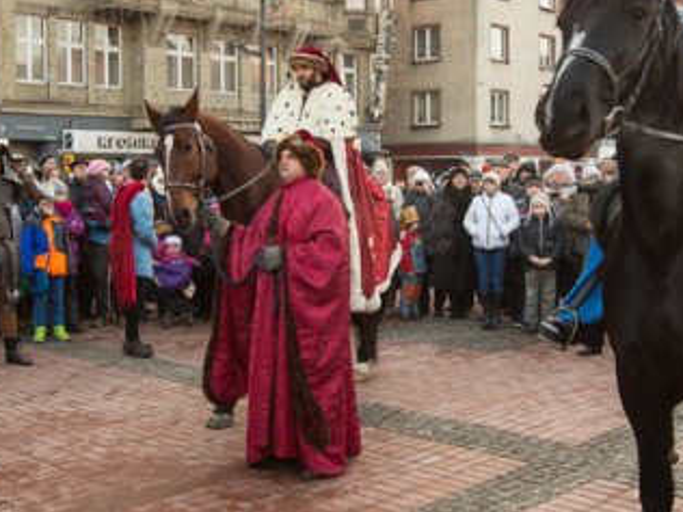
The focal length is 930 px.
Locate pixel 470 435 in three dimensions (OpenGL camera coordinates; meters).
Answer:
(0.99, -1.37, -7.23)

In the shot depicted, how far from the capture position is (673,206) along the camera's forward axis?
3.56 m

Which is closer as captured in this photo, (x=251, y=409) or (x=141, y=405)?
(x=251, y=409)

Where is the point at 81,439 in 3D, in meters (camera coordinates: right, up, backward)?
(-2.00, -1.41, -7.27)

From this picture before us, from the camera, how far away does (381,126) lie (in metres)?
41.7

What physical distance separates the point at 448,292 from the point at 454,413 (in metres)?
6.97

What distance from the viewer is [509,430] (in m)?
7.36

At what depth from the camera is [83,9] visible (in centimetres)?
2866

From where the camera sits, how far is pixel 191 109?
24.8 feet

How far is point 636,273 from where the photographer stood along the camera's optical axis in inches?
146

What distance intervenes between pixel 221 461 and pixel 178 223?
1.91 m

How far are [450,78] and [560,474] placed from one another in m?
36.9

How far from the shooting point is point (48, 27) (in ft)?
91.5

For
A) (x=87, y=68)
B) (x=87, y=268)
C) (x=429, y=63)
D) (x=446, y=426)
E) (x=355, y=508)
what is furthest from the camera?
(x=429, y=63)

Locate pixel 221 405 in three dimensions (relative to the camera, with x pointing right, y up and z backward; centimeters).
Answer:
(-93, -115, -730)

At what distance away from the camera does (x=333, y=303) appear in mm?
6415

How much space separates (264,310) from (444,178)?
30.0 ft

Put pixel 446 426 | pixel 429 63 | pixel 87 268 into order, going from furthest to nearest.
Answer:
pixel 429 63, pixel 87 268, pixel 446 426

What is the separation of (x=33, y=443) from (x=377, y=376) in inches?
146

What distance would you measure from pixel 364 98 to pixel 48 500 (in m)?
32.9

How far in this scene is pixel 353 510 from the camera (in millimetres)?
5569

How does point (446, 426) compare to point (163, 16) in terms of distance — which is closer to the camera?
point (446, 426)

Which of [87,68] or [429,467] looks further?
[87,68]
